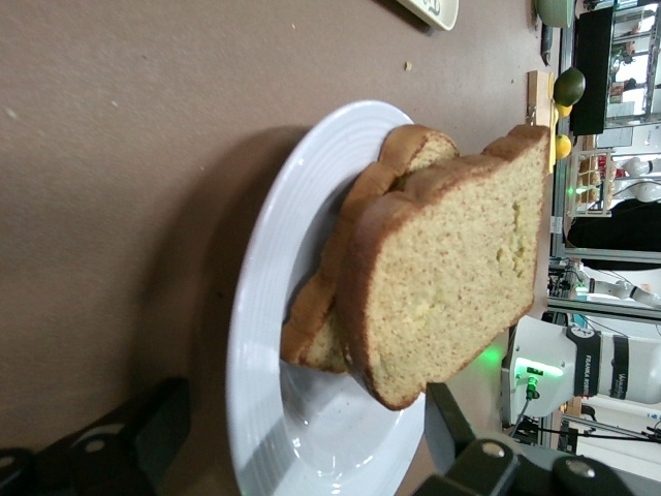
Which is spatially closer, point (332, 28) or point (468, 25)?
point (332, 28)

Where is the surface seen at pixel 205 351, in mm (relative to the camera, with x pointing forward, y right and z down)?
(155, -50, 38)

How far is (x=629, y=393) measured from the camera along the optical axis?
67.9cm

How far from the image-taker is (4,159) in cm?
9.9

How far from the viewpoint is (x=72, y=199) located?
112 millimetres

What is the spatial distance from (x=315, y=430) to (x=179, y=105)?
0.505ft

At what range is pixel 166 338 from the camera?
0.460ft

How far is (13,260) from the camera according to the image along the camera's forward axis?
0.102 metres

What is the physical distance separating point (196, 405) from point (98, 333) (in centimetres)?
5.1

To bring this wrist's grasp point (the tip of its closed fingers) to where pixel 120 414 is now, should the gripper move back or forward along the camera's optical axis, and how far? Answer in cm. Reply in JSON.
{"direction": "back", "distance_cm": 4.0}

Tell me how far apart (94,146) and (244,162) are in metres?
0.060

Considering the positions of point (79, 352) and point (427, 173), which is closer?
point (79, 352)

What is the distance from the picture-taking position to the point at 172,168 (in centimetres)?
13.8

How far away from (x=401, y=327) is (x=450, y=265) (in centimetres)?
3.6

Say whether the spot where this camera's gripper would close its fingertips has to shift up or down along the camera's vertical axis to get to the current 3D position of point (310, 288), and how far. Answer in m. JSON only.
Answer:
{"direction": "up", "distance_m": 0.046}

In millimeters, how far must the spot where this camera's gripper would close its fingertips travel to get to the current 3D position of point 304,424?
28

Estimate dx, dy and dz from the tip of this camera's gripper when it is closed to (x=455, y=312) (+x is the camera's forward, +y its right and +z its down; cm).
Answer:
(2.7, 6.9, -3.3)

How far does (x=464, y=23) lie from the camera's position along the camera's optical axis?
0.407 meters

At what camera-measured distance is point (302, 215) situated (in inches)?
5.89

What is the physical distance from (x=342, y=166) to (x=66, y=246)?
106 millimetres

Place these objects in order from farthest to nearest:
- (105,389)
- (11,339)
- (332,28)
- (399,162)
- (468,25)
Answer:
(468,25) > (332,28) > (399,162) > (105,389) > (11,339)

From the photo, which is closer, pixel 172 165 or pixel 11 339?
pixel 11 339

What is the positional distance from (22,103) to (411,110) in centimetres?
25.8

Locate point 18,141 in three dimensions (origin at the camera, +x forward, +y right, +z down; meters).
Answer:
(0.101, -0.080, -0.028)

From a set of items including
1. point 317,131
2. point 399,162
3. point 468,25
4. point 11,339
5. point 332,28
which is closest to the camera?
point 11,339

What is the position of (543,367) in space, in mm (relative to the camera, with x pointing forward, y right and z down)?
(725, 383, 209)

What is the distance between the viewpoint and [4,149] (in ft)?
0.324
